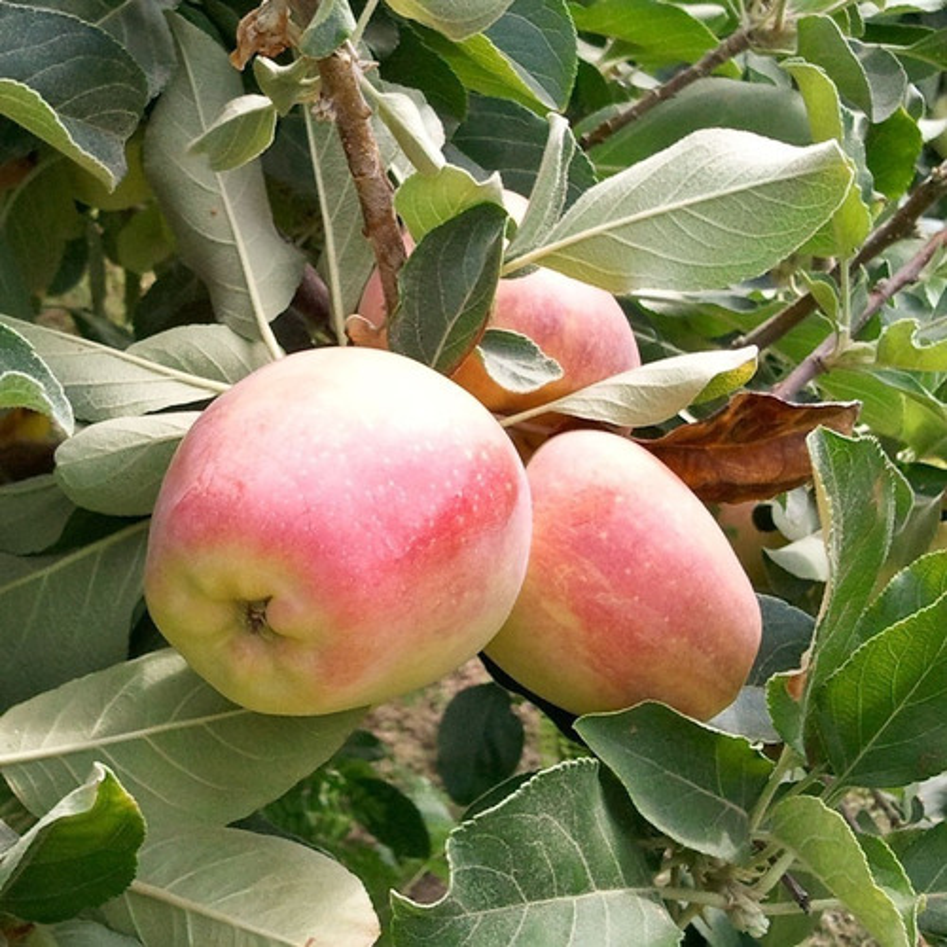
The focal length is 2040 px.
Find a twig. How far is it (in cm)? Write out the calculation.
Position in the image: (364, 167)
Edge pixels: (336, 52), (393, 311)
Span in the image = sqrt((393 - 336)^2 + (311 - 52)^2) = 265 px
Actual span: about 5.5 cm
Distance = focal length * actual span / span in the image = 2040 * 5.5 / 265 = 42.3 cm
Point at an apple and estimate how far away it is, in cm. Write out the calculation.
Position in the image: (338, 533)
Edge pixels: (163, 631), (508, 438)
Span in the image = sqrt((508 - 163)^2 + (631 - 438)^2) = 395 px
Actual span: about 7.5 cm
Distance = focal length * actual span / span in the image = 2040 * 7.5 / 395 = 38.7 cm
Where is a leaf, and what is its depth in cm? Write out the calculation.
Position in the image: (697, 213)
Edge pixels: (504, 269), (849, 171)
Span in the image = sqrt((849 - 504)^2 + (269 - 171)^2) = 359 px
Actual span: about 7.7 cm
Distance = focal length * actual span / span in the image = 2040 * 7.7 / 359 = 43.8 cm
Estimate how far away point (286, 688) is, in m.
0.393
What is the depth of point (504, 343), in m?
0.438
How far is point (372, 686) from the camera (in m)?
0.396
